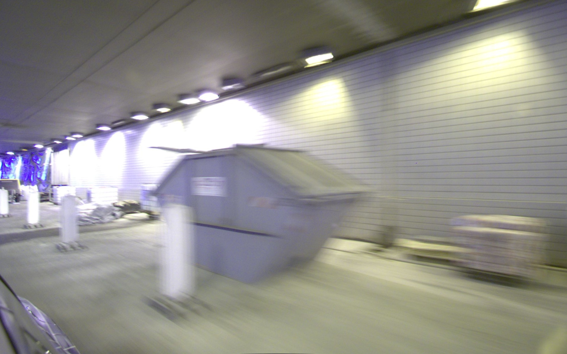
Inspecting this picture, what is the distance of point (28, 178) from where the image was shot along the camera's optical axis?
27.4 m

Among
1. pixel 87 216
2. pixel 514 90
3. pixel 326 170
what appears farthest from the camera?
pixel 87 216

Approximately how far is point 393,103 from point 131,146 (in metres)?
13.4

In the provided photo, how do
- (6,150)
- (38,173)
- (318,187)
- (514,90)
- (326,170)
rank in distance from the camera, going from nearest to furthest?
1. (318,187)
2. (326,170)
3. (514,90)
4. (38,173)
5. (6,150)

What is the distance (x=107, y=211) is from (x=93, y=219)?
29.5 inches

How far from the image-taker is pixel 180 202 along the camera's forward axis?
17.4ft

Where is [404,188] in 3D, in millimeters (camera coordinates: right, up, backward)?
(2652, -253, -6257)

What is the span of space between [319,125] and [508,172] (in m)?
4.07

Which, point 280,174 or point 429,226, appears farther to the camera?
point 429,226

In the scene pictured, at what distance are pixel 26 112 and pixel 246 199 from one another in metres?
13.8

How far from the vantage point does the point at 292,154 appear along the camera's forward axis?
16.0 feet

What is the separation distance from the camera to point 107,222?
1070 cm

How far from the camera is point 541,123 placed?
4.82 metres

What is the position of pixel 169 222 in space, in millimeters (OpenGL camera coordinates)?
(-3935, -1630, -10616)

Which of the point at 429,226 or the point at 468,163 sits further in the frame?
the point at 429,226

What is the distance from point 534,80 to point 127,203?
47.4 feet

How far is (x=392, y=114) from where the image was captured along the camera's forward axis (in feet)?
21.3

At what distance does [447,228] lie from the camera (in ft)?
18.5

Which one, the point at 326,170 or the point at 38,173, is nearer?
the point at 326,170

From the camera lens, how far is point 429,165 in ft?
19.4

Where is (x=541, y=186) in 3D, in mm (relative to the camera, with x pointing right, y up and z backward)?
(4286, -173, -4809)

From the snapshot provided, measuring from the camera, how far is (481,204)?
528 cm

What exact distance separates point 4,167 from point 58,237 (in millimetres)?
35156
